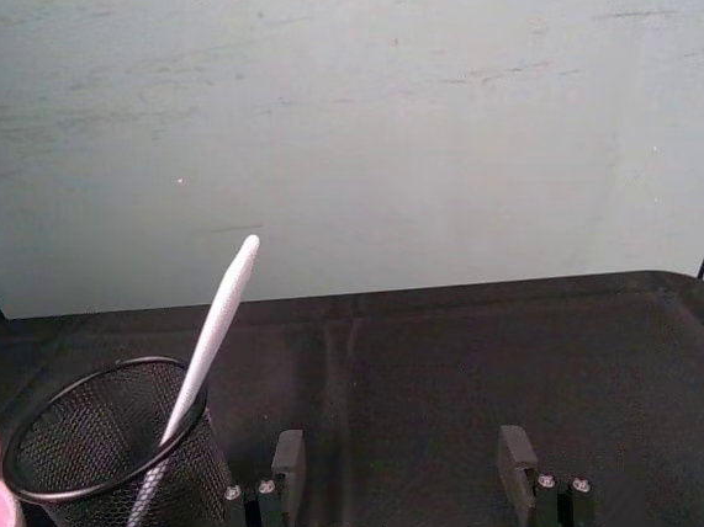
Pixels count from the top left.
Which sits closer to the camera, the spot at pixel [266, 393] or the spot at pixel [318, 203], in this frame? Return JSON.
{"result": "spot at pixel [266, 393]"}
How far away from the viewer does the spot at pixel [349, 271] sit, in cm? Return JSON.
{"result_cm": 82.5}
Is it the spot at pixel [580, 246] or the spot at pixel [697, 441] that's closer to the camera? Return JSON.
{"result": "spot at pixel [697, 441]"}
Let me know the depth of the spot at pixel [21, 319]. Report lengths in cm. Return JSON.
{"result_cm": 52.0}
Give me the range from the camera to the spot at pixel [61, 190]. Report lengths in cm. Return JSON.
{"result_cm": 78.4}
